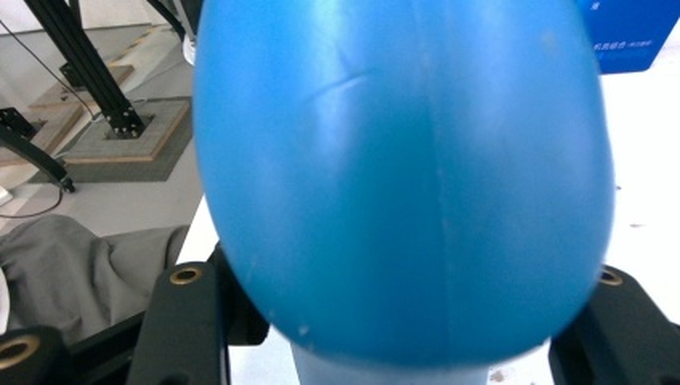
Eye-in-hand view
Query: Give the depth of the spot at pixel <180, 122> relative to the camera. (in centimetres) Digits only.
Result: 157.6
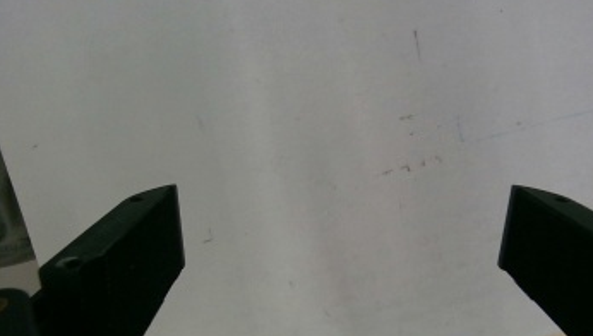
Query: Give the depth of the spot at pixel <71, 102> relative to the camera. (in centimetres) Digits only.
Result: 20.8
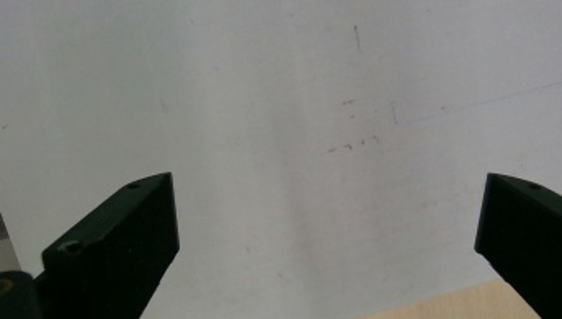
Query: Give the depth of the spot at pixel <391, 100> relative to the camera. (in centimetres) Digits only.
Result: 22.1
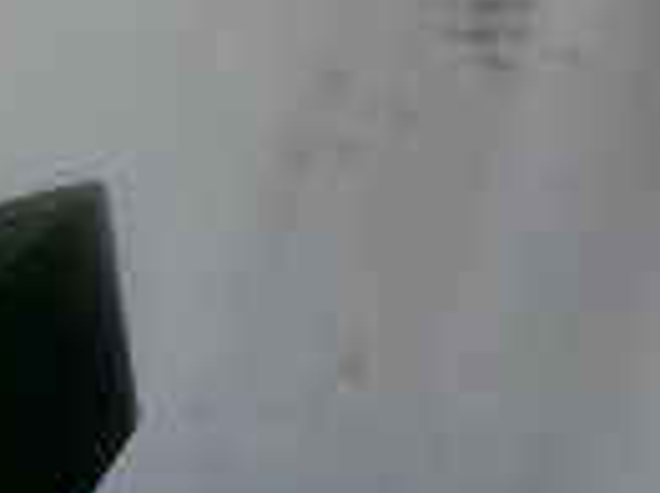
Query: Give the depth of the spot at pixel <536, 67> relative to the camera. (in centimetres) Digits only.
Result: 37.5
